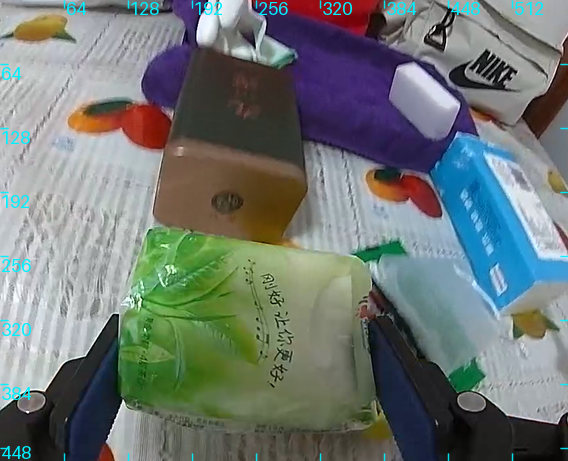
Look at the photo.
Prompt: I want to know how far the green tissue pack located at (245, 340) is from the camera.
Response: around 10.2cm

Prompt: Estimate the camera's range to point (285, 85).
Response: around 26.9cm

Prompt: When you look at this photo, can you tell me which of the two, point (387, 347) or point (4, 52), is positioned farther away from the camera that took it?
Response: point (4, 52)

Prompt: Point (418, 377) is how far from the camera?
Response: around 8.6cm

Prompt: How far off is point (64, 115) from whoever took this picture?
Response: around 26.2cm

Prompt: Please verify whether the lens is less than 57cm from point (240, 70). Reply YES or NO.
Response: YES

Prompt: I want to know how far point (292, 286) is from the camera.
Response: around 11.3cm

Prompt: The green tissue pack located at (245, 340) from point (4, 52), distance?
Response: around 36.3cm

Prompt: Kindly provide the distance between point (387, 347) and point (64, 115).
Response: around 27.8cm

